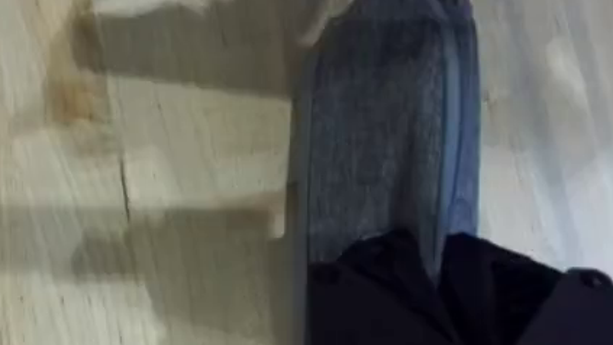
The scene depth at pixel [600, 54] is 0.35 meters.
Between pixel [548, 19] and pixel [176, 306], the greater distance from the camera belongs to pixel [548, 19].
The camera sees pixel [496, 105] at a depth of 0.32 meters.
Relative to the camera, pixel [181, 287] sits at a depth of 0.25 meters.
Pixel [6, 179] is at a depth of 0.24 meters.
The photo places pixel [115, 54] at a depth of 0.26 meters.
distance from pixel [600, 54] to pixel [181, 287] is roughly 0.30 meters
